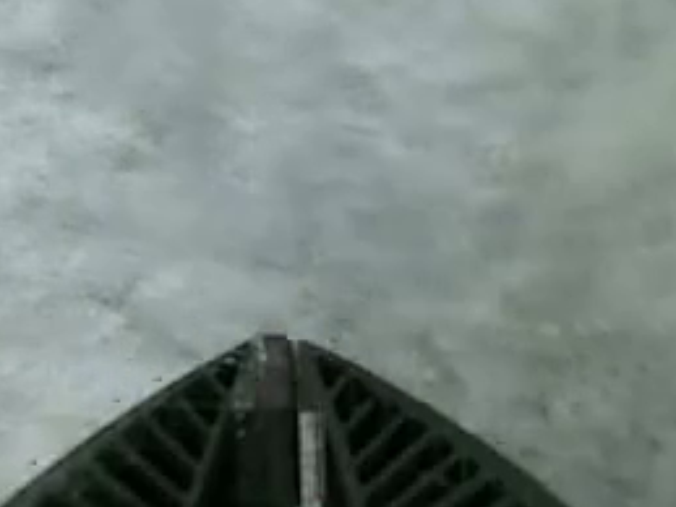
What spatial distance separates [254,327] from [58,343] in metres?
0.020

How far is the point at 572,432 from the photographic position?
0.127 metres

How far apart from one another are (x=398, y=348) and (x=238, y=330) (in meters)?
0.017

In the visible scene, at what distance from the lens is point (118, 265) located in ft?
0.391

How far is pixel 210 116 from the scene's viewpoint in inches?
4.56

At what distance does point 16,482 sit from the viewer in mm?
124

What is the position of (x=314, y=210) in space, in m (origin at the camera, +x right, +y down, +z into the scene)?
(-0.002, -0.004, 0.119)

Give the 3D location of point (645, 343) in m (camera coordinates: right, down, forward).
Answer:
(0.032, 0.009, 0.125)

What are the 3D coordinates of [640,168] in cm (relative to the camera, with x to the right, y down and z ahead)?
(3.1, -0.9, 12.0)

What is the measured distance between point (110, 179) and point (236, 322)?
19 millimetres

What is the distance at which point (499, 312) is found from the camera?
0.123 meters

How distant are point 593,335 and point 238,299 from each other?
0.122ft

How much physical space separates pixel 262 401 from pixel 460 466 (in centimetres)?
2.1

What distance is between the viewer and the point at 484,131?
0.118m

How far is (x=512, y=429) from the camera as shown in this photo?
126 mm

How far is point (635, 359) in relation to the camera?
0.125 m

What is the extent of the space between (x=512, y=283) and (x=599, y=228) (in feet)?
0.034

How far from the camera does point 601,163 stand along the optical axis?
0.393ft
